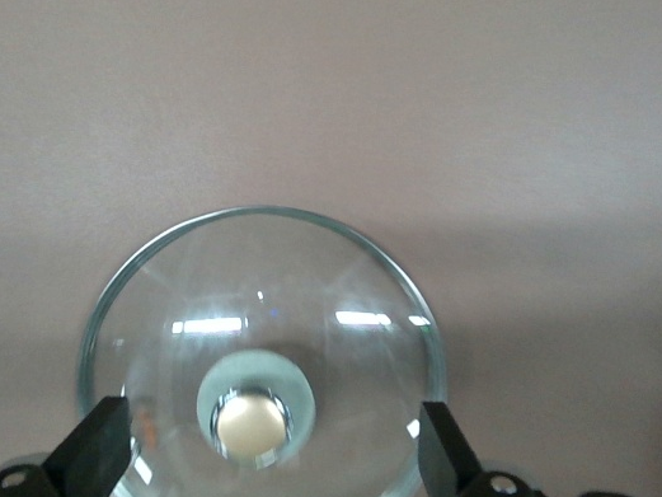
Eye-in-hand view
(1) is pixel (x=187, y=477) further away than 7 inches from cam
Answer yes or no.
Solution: Yes.
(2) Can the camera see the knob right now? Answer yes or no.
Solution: Yes.
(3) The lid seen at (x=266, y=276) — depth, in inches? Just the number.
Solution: 12.8
